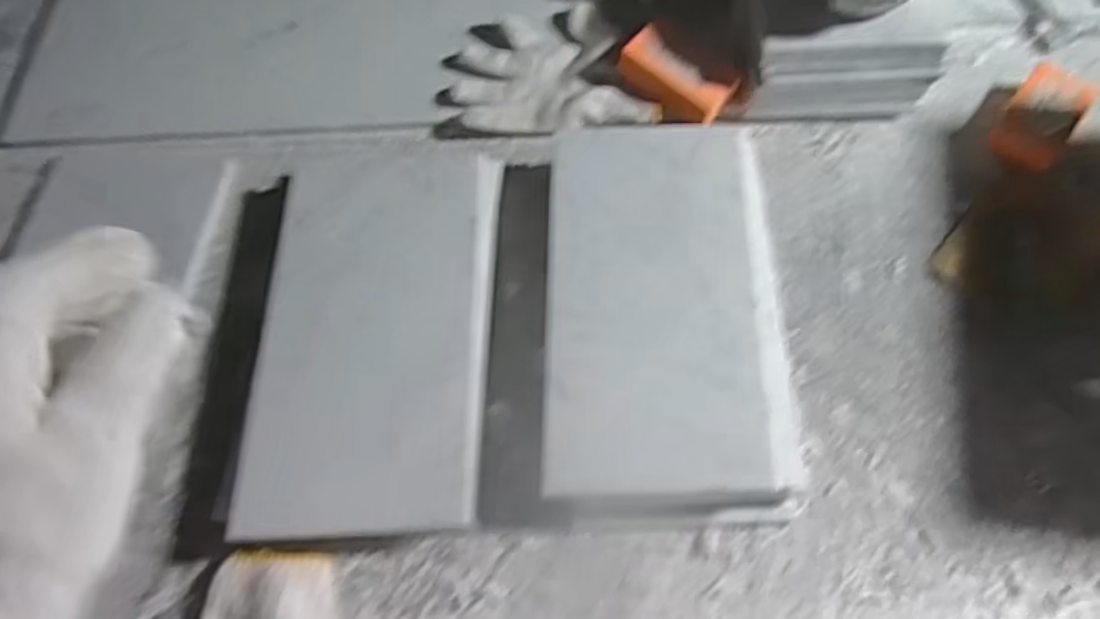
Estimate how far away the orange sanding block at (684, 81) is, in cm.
68.7
